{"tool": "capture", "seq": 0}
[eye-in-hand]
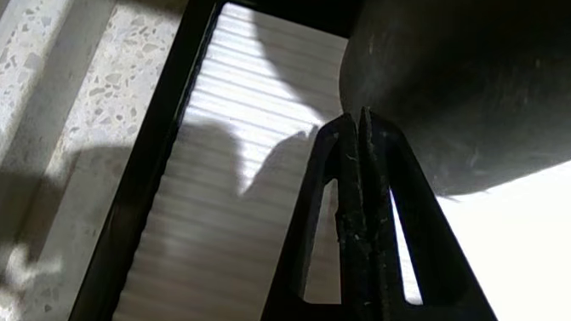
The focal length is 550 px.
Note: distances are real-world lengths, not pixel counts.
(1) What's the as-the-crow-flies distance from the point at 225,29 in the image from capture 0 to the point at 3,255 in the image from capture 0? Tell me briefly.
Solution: roughly 0.100 m
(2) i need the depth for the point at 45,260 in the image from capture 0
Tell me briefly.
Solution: Somewhere near 0.188 m.
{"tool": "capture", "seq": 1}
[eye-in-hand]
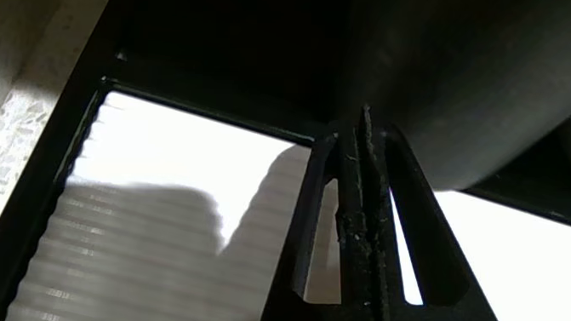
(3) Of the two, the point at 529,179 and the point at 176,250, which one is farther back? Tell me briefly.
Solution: Farther: the point at 529,179
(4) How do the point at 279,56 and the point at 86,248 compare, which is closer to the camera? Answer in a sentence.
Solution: It looks like the point at 86,248 is nearer.
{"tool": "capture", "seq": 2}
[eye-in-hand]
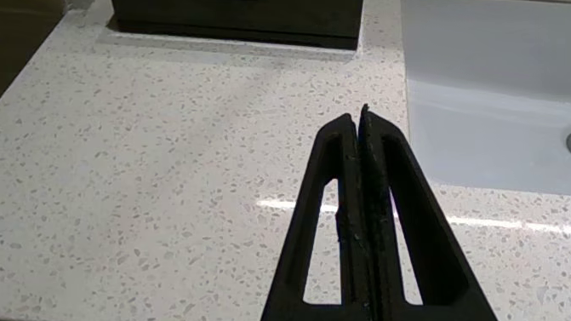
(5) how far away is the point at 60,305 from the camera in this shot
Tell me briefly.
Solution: Looks like 0.317 m.
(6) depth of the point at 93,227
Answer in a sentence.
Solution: It's roughly 0.355 m from the lens.
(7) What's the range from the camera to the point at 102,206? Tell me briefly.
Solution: Around 0.367 m.
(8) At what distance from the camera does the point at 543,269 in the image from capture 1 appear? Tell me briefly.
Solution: Looks like 0.154 m.
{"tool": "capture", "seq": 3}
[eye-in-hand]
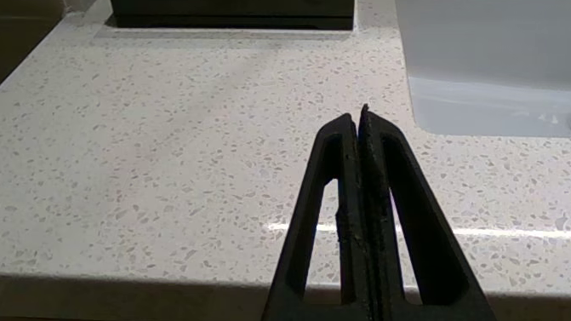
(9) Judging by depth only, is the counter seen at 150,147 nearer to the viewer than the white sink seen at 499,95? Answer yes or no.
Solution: Yes
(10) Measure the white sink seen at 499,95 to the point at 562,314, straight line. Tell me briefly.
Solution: Around 0.436 m, point to point.
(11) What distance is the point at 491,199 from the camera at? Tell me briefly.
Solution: About 0.322 m from the camera.
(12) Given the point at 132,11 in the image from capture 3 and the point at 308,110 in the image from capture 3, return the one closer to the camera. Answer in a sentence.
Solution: That's the point at 308,110 in the image from capture 3.
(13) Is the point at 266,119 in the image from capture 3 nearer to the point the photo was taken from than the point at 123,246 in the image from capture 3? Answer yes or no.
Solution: No
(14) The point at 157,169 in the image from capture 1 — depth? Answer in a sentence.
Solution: It's 0.144 m away.
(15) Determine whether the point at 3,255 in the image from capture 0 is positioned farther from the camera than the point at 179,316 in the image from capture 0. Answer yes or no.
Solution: Yes
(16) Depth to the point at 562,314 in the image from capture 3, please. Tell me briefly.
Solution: Roughly 0.276 m.
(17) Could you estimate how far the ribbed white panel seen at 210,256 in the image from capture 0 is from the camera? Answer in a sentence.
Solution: It's about 0.147 m away.
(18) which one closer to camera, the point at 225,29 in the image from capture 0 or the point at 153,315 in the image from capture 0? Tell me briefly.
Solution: Closer: the point at 153,315 in the image from capture 0
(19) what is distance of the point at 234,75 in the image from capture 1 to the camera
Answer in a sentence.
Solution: Its depth is about 0.162 m.
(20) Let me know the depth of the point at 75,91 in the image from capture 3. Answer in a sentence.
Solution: Its depth is about 0.433 m.
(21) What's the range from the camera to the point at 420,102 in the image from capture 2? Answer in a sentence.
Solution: It's 0.662 m away.
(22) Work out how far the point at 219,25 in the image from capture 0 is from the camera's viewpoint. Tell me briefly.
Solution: Roughly 0.168 m.
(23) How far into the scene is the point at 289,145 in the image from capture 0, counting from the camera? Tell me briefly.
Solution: Around 0.159 m.
